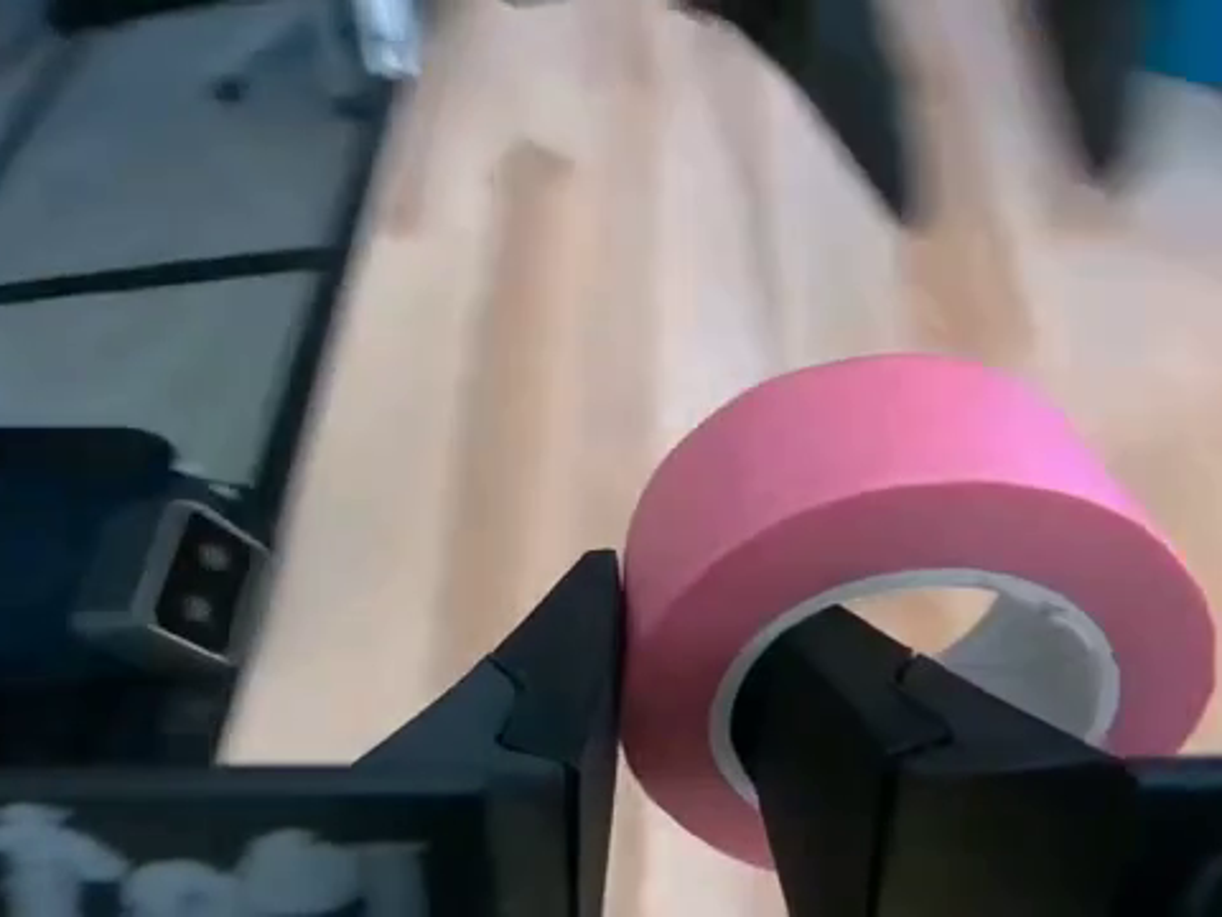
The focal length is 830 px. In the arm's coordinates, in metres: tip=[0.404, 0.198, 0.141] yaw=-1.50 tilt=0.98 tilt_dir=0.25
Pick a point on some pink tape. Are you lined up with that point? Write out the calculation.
Pink tape: pixel (917, 551)
Where the gripper would land, going straight down: (693, 594)
Gap right in the picture ~ 0.025 m
Gap up in the picture ~ -0.009 m (as if seen from straight overhead; perspective puts the point's pixel above the landing spot)
Picture right, in the arm's axes = (cos(yaw), sin(yaw)) = (cos(-1.50), sin(-1.50)) = (0.071, -0.997)
Picture up, in the arm's axes = (-sin(yaw), cos(yaw)) = (0.997, 0.071)
Move = gap right * picture right + gap up * picture up = 0.025 * (0.071, -0.997) + (-0.009) * (0.997, 0.071) = (-0.007, -0.026) m
Target = tip + move = (0.404, 0.198) + (-0.007, -0.026) = (0.397, 0.172) m
Distance to move = sqrt((-0.007)**2 + (-0.026)**2) = 0.027 m
Lined up (within 0.02 m)? 0.027 >= 0.02, so no
